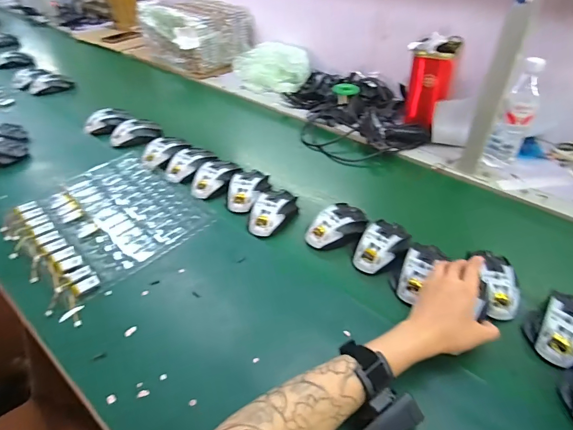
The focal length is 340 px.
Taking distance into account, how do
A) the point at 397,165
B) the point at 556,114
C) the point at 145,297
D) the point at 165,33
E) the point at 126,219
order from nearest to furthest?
the point at 145,297 < the point at 126,219 < the point at 397,165 < the point at 556,114 < the point at 165,33

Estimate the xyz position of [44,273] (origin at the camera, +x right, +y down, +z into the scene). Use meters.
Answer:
(-0.359, 0.086, 0.555)

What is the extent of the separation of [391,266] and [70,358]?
440 mm

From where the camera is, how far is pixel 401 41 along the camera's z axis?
92.4 centimetres

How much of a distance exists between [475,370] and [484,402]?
0.04 metres

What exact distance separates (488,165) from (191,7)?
1.05 m

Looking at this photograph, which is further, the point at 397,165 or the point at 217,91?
the point at 217,91

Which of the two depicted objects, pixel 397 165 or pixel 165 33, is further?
pixel 165 33

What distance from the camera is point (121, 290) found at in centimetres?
53.2

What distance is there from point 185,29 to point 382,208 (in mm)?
842

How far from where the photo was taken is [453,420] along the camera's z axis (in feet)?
1.24

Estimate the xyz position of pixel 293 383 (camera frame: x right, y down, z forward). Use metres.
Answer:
(0.008, 0.161, 0.339)

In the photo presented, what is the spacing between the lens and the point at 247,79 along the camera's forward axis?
1104 millimetres

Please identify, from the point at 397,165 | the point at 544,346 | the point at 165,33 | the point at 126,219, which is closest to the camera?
the point at 544,346

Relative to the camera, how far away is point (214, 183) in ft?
2.25

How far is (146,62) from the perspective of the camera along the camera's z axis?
1325 mm

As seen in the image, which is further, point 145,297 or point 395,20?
point 395,20

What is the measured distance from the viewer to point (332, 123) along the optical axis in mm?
879

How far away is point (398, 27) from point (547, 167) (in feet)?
1.75

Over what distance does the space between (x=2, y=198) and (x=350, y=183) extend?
2.265ft

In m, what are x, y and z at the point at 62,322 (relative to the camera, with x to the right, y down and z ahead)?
(-0.294, 0.141, 0.492)

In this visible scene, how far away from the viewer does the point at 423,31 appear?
87.0 cm

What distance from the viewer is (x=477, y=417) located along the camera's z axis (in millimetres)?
375
